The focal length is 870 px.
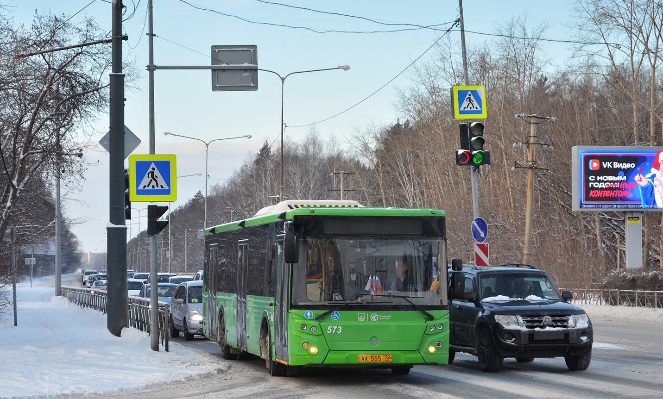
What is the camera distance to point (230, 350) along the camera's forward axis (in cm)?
1739

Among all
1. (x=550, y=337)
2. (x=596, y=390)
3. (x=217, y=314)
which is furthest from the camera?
(x=217, y=314)

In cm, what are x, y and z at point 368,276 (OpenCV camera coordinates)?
(52, 109, 1238)

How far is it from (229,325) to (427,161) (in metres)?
55.0

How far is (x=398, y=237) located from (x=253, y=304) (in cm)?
346

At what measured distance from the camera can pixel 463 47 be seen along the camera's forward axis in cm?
2632

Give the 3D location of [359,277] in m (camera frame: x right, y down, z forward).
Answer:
(0.39, 1.10, 12.37)

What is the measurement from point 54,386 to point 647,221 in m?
41.9

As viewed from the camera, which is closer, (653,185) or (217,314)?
(217,314)

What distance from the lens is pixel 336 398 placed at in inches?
437

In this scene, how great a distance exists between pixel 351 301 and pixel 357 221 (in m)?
1.16

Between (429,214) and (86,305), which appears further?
(86,305)

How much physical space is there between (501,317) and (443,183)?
55224 mm

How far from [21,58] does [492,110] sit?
4509cm

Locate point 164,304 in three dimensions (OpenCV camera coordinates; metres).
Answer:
(-3.48, 2.19, 18.24)

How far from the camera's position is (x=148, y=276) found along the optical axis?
62305mm

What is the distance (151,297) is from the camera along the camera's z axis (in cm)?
1663

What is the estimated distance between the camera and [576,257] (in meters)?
40.8

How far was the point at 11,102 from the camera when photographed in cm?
1835

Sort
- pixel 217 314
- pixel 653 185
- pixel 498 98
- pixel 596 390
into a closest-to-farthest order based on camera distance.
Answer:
pixel 596 390
pixel 217 314
pixel 653 185
pixel 498 98

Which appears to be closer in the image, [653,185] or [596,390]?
[596,390]

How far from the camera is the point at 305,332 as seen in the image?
1217 centimetres

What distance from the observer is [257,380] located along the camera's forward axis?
1358 cm
